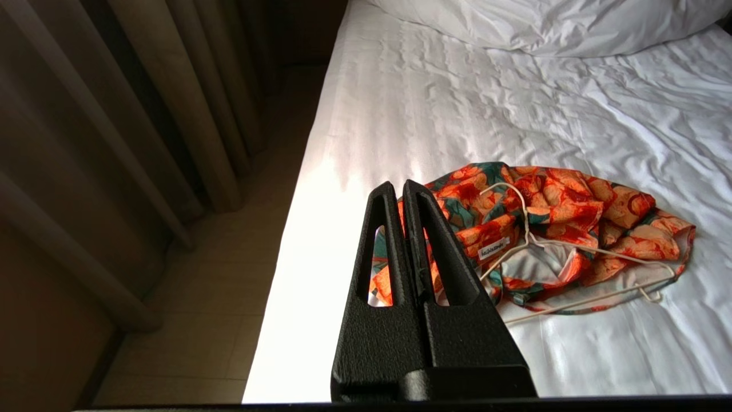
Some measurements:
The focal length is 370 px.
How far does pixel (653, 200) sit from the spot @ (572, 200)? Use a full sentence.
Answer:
Going straight from the spot @ (572, 200) to pixel (653, 200) covers 164 mm.
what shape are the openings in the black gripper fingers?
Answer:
Long, narrow triangles
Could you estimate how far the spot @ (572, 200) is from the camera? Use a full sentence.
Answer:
By my estimate, the spot @ (572, 200) is 610 mm from the camera.
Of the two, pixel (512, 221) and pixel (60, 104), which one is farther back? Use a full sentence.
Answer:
Depth comparison of pixel (512, 221) and pixel (60, 104): the farther is pixel (60, 104).
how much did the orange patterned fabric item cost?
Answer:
I can't tell its price from the photo.
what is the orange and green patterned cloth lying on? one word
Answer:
Bed
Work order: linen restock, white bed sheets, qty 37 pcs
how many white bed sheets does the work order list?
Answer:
The work order lists 37 pcs of white bed sheets.
